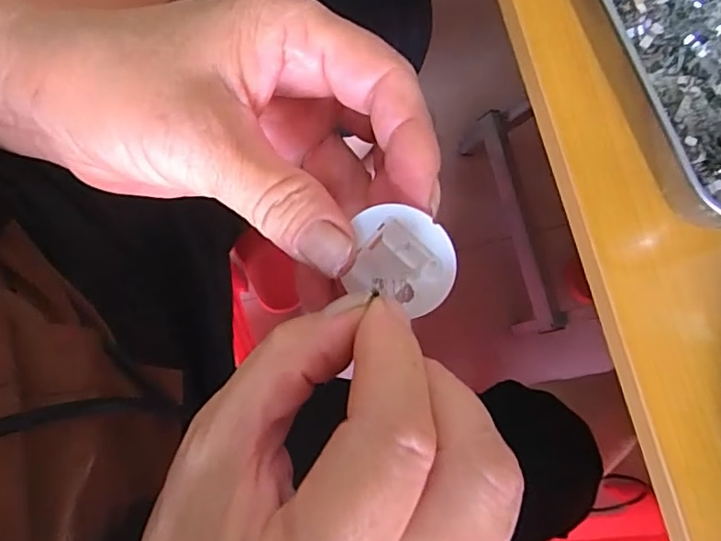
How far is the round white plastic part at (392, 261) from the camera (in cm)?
15.2
